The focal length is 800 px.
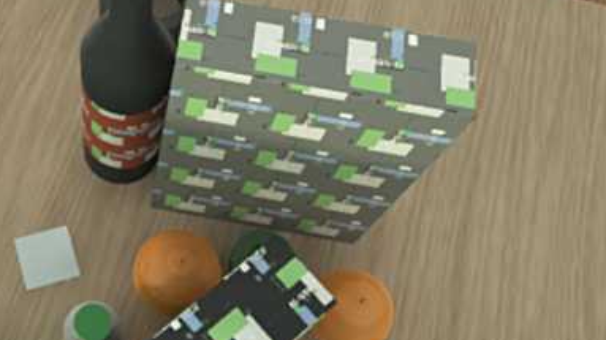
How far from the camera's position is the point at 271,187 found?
0.692 meters

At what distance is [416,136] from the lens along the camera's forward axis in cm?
58.6

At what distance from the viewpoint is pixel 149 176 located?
77.8 centimetres

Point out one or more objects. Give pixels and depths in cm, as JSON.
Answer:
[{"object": "bottle", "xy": [92, 337], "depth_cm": 60.7}]

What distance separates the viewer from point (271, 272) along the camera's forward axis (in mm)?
536
